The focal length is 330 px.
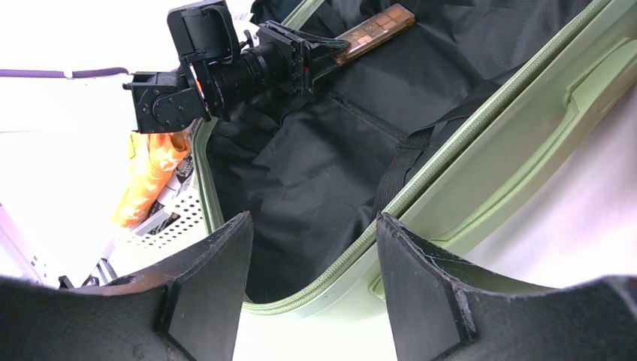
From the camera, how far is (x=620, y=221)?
0.703 feet

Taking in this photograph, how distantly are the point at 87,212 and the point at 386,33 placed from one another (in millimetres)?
773

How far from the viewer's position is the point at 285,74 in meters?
0.437

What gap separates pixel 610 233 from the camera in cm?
21.4

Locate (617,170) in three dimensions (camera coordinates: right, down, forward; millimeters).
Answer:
(214, -8, 230)

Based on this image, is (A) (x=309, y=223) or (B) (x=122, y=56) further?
(B) (x=122, y=56)

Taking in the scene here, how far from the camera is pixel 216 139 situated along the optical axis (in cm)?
50.6

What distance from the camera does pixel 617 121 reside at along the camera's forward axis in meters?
0.244

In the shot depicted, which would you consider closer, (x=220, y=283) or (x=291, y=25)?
(x=220, y=283)

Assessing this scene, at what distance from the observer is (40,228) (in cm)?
71.7

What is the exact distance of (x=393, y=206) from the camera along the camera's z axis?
186 mm

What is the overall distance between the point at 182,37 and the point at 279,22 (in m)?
0.396

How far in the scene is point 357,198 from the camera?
1.104 feet

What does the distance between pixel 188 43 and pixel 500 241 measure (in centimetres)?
36.2

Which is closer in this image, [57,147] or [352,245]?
[352,245]

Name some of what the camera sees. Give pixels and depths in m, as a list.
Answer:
- bar (375, 26): 0.474 m

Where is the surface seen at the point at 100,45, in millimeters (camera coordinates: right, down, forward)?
(-502, -315, 745)

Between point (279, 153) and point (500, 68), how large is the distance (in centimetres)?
30.1
